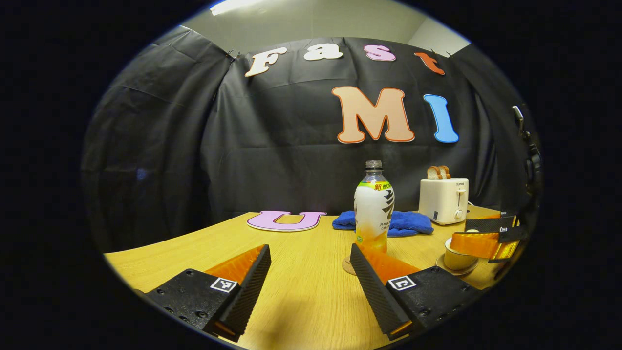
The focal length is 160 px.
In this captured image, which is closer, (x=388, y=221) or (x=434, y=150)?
(x=388, y=221)

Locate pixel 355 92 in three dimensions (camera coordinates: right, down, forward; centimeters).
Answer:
(22.5, -47.9, 67.1)

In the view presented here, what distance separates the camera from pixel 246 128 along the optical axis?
83.4cm

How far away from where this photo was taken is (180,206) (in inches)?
22.64

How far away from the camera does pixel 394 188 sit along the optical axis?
683 millimetres

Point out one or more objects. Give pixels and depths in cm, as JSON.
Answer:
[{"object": "wooden table", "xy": [300, 293], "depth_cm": 17.6}]

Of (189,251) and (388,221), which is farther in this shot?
(189,251)

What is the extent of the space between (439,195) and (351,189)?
408mm

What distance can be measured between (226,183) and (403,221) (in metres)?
0.871

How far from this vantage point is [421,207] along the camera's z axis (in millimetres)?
557

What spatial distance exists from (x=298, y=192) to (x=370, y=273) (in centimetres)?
71.1

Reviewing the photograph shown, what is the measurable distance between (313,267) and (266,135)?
0.765m

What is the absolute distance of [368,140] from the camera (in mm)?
686

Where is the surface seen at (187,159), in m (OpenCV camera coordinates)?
(-0.665, -0.103, 0.650)

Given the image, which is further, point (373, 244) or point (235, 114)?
point (235, 114)

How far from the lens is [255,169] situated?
2.698ft

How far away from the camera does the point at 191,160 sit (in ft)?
2.221

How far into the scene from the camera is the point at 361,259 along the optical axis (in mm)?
109
